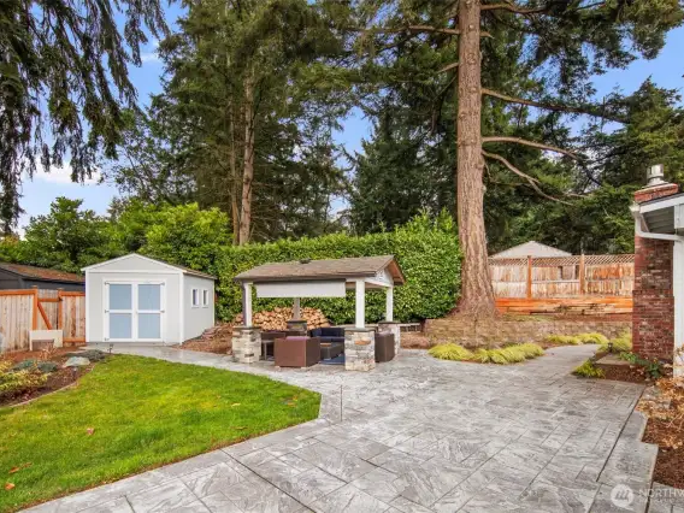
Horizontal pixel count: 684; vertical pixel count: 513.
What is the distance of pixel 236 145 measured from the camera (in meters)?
17.7

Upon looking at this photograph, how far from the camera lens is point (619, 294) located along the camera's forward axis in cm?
1239

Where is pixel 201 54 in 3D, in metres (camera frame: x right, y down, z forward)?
(-5.37, -7.71, 14.04)

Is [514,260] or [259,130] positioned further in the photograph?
[259,130]

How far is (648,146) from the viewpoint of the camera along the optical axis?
11.5 m

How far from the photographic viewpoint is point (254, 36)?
11.2 metres

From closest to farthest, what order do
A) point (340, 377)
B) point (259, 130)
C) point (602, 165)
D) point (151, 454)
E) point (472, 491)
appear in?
point (472, 491) < point (151, 454) < point (340, 377) < point (602, 165) < point (259, 130)

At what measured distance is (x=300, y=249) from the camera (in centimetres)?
1271

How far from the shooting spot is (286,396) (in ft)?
17.7

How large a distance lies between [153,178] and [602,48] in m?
20.6

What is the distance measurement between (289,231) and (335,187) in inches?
137

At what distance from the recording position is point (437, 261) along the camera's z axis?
11513 millimetres

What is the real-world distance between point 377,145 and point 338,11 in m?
9.47

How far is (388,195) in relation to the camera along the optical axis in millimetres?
19482

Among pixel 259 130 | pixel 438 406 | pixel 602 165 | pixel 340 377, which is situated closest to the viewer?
pixel 438 406

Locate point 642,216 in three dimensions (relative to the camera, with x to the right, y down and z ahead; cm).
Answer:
(478, -64, 597)

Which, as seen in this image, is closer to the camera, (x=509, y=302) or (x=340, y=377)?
(x=340, y=377)

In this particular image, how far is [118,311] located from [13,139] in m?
5.15

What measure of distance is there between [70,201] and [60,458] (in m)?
16.5

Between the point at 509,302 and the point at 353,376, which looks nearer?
the point at 353,376

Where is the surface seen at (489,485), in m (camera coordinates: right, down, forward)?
(1.13, 1.76, 2.86)

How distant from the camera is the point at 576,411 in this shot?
468cm

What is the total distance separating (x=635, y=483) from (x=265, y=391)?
4415mm
